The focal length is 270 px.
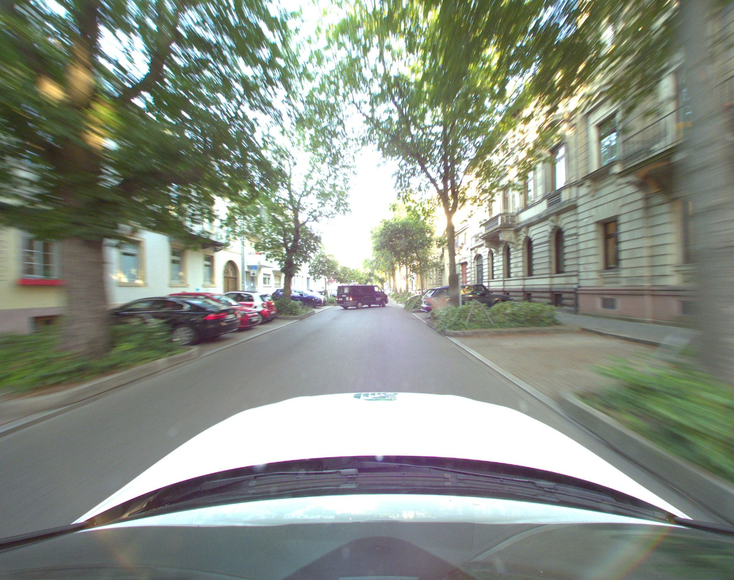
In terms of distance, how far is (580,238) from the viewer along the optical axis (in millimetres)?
11504

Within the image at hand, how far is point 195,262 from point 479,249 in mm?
20780

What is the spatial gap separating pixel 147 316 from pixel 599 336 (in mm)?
11717

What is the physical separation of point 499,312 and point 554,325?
2.19 meters

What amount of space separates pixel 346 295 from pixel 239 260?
9080 mm

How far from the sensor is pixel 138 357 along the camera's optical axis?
17.0 feet

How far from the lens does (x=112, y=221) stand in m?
4.79

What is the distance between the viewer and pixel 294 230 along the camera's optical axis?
1650 centimetres

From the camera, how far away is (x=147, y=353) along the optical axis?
18.2 feet

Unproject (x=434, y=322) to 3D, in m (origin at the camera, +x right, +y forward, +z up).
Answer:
(2.51, 11.02, -1.37)

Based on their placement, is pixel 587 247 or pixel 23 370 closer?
pixel 23 370

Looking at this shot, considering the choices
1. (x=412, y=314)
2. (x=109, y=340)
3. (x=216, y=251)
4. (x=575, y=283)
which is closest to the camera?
(x=109, y=340)

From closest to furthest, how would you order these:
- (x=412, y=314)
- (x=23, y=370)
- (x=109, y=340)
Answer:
(x=23, y=370), (x=109, y=340), (x=412, y=314)

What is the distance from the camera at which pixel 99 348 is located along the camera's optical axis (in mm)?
4842

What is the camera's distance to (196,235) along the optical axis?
8.68 m

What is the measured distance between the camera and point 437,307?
11486mm

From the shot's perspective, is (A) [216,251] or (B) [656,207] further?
(A) [216,251]

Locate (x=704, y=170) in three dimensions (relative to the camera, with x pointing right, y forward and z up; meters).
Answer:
(3.09, 2.55, 1.08)

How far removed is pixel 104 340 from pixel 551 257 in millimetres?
16664

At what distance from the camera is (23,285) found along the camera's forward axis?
8.50 m

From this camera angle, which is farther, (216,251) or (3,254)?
(216,251)

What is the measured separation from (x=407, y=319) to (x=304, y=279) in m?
30.9

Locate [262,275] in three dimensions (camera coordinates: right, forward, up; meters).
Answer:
(-10.62, 26.69, 1.21)
